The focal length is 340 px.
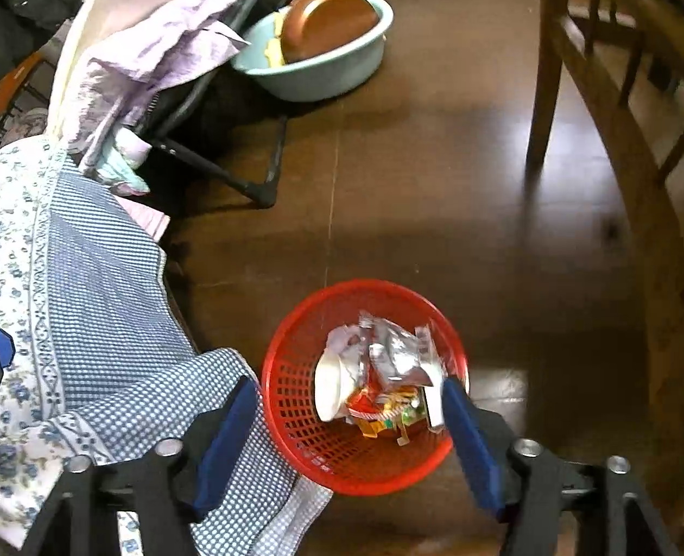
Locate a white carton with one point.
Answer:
(435, 404)

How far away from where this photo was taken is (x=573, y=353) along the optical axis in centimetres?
38.8

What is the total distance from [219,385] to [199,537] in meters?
0.164

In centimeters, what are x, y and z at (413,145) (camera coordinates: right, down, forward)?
(13.5, -25.4, 59.2)

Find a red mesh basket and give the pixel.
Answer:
[320,456]

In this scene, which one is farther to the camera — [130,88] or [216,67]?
[216,67]

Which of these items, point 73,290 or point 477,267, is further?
point 477,267

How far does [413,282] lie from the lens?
0.510 meters

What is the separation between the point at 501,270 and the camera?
46.6 centimetres

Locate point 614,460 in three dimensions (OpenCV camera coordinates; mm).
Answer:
(73, 48, 57)

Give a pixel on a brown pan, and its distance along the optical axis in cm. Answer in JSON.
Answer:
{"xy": [331, 23], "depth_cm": 54.9}

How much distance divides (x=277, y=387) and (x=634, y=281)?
0.544m

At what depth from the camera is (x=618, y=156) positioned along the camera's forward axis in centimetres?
18.7

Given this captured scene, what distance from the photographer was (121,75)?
0.306m

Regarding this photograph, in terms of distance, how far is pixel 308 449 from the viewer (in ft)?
1.064

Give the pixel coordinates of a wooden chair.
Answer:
[648, 144]

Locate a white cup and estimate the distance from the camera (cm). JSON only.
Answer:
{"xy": [330, 385], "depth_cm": 38.8}

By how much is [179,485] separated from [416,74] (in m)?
0.819

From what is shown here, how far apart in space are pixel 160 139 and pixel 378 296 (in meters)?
0.412

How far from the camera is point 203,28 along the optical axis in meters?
0.438

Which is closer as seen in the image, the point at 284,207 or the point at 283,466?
the point at 283,466

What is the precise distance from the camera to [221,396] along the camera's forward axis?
1.047 feet
